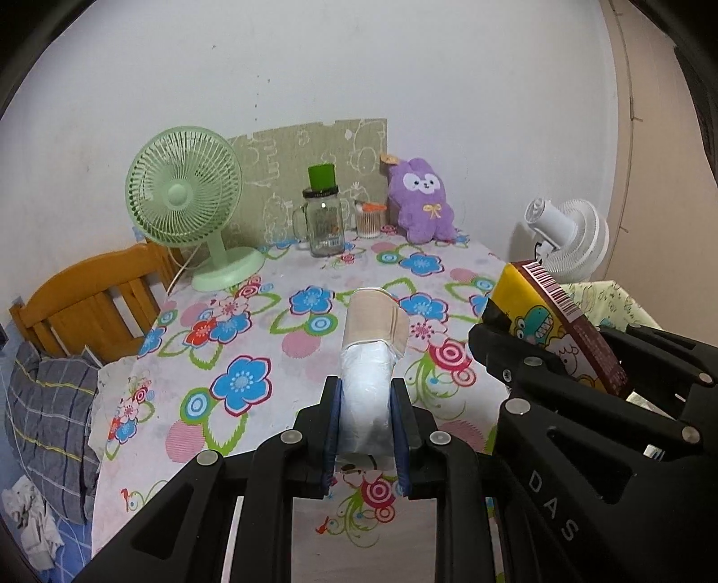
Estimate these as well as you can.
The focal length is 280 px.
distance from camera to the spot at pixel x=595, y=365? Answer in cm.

Maybe 6.7 centimeters.

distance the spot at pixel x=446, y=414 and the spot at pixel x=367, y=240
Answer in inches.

17.7 inches

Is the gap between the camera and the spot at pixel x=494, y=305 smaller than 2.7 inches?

no

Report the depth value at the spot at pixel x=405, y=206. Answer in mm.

571 millimeters, roughly.

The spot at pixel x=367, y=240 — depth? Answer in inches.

Looks like 24.1 inches.

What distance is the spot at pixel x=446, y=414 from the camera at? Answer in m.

It's roughly 0.258 meters from the lens.

